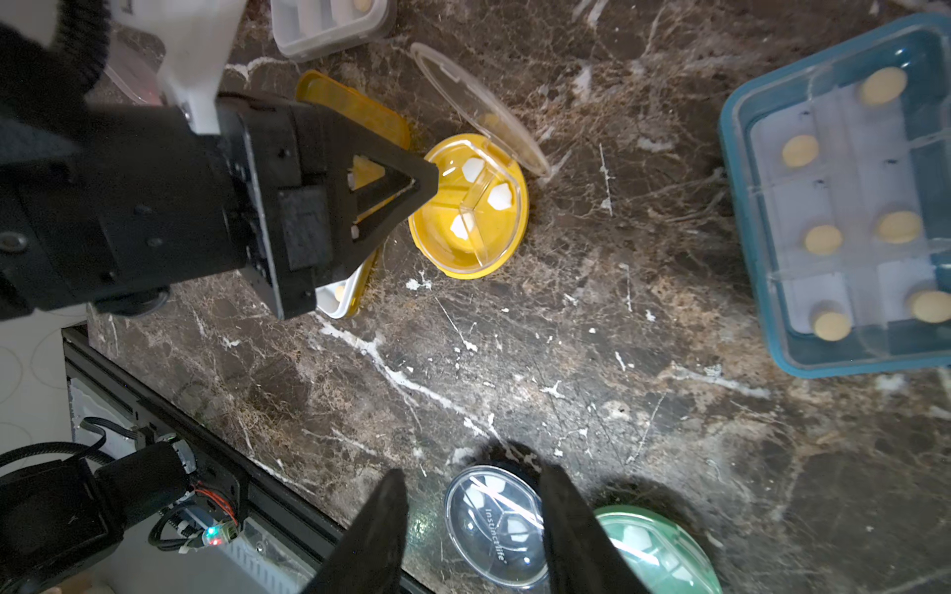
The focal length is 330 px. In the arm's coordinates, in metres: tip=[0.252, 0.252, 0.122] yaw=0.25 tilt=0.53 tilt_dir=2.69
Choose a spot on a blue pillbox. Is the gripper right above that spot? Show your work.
Blue pillbox: pixel (844, 205)
Spot straight below the gripper: (554, 363)
Error right in the image ≈ 0.113 m
Error up in the image ≈ 0.079 m
Image right, in the arm's axes = (cos(yaw), sin(yaw)) = (cos(0.25), sin(0.25)) = (0.969, 0.247)
Image up, in the arm's axes = (-sin(yaw), cos(yaw)) = (-0.247, 0.969)
Move = error right × image right + error up × image up = 0.113 × (0.969, 0.247) + 0.079 × (-0.247, 0.969) = (0.090, 0.104) m
Target = tip + move = (0.252, 0.252) + (0.090, 0.104) = (0.342, 0.356) m
Distance to move = √(0.090² + 0.104²) = 0.138 m
Lined up (within 0.02 m)? 0.138 ≥ 0.02, so no
